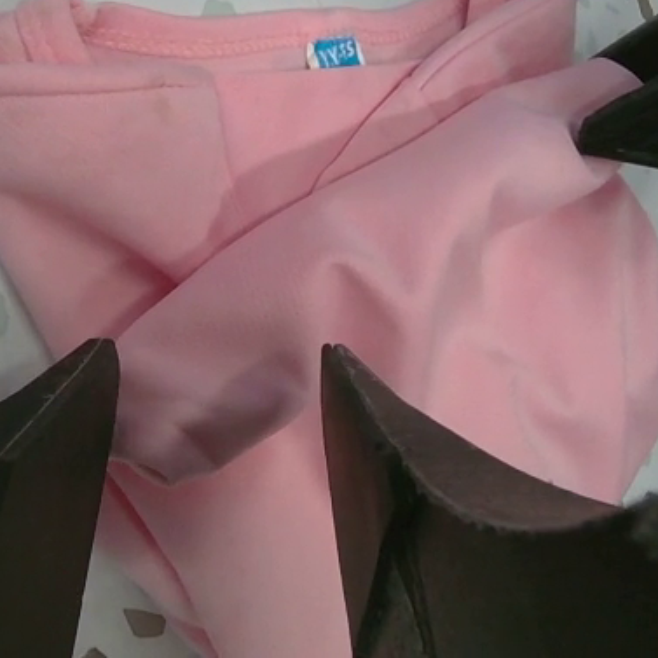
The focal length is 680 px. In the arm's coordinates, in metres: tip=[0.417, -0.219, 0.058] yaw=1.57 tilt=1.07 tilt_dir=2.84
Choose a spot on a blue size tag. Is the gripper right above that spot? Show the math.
Blue size tag: pixel (327, 51)
Spot straight below the gripper: (203, 356)
Offset right in the image ≈ 0.064 m
Offset up in the image ≈ 0.103 m
Image right, in the arm's axes = (cos(yaw), sin(yaw)) = (cos(1.57), sin(1.57)) = (0.001, 1.000)
Image up, in the arm's axes = (-sin(yaw), cos(yaw)) = (-1.000, 0.001)
Move = offset right × image right + offset up × image up = 0.064 × (0.001, 1.000) + 0.103 × (-1.000, 0.001) = (-0.103, 0.064) m
Goal = tip + move = (0.417, -0.219) + (-0.103, 0.064) = (0.314, -0.155) m
Distance to move = √((-0.103)² + 0.064²) = 0.121 m
Lined up (within 0.02 m)? 0.121 ≥ 0.02, so no
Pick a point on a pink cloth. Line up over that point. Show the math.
Pink cloth: pixel (206, 203)
Spot straight below the gripper: (203, 356)
Offset right in the image ≈ 0.010 m
Offset up in the image ≈ 0.041 m
Image right, in the arm's axes = (cos(yaw), sin(yaw)) = (cos(1.57), sin(1.57)) = (0.001, 1.000)
Image up, in the arm's axes = (-sin(yaw), cos(yaw)) = (-1.000, 0.001)
Move = offset right × image right + offset up × image up = 0.010 × (0.001, 1.000) + 0.041 × (-1.000, 0.001) = (-0.041, 0.010) m
Goal = tip + move = (0.417, -0.219) + (-0.041, 0.010) = (0.376, -0.209) m
Distance to move = √((-0.041)² + 0.010²) = 0.042 m
Already lined up (within 0.02 m)? 0.042 ≥ 0.02, so no
